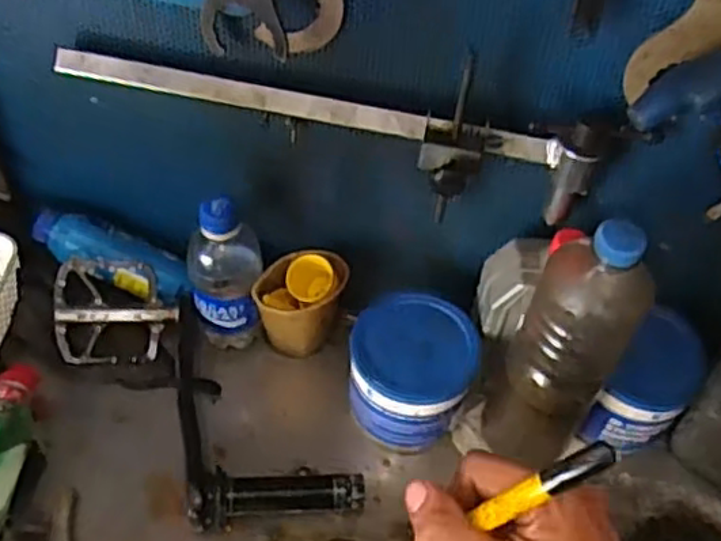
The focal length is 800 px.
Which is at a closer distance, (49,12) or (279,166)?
(49,12)

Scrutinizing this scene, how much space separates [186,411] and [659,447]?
40.6cm

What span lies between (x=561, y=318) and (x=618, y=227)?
2.74 inches

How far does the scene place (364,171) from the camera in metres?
0.649

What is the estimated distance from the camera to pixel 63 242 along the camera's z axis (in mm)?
707

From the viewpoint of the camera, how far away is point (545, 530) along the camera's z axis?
370 millimetres

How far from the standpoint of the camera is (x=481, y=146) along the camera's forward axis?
1.814ft

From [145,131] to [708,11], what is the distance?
0.439m

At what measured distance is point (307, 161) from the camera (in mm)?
655

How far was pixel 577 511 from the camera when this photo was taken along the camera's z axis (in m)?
0.375

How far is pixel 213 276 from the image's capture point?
0.669m

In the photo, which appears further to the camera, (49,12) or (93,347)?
(93,347)

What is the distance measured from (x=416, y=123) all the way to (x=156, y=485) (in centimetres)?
35.0

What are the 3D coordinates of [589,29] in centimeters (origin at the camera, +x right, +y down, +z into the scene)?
(14.4, -15.1, 49.8)

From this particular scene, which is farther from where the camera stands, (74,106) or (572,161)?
(74,106)

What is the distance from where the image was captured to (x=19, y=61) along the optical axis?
624 millimetres

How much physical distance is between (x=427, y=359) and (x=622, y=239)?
0.207 m

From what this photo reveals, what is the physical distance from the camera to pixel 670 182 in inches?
23.12

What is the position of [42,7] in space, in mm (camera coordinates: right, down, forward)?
(-227, -188, 578)

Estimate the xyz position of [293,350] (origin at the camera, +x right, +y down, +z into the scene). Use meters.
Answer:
(-0.060, 0.072, 0.725)

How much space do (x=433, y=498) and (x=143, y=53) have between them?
1.266 ft
